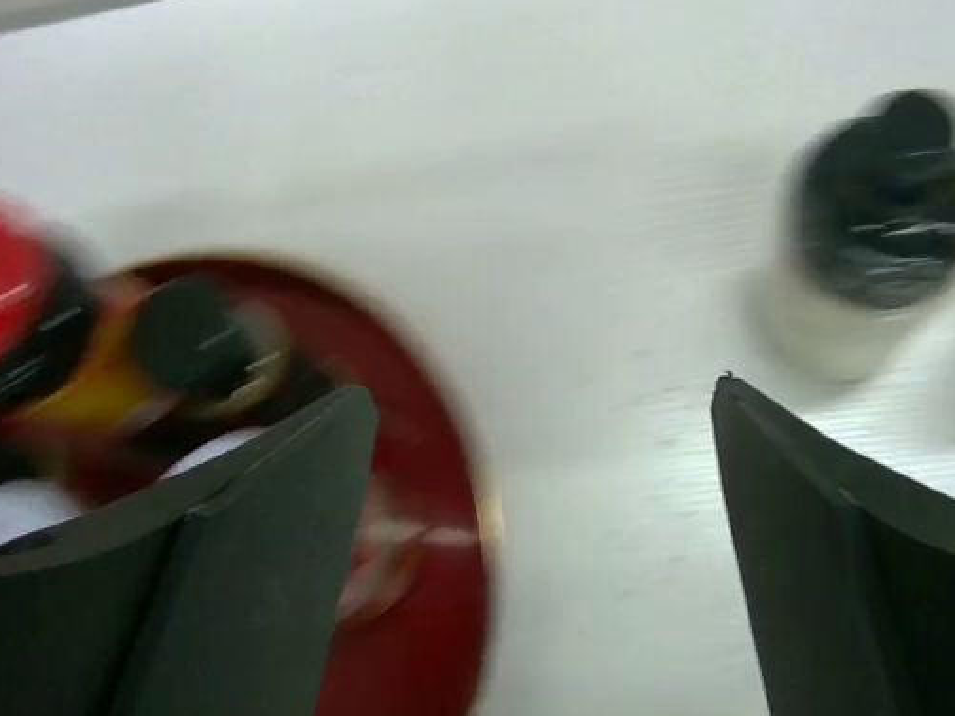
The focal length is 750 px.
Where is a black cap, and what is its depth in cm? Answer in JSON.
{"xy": [190, 343], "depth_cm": 24.7}
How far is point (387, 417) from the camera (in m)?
0.338
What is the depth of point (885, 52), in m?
0.367
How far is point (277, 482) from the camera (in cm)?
10.2
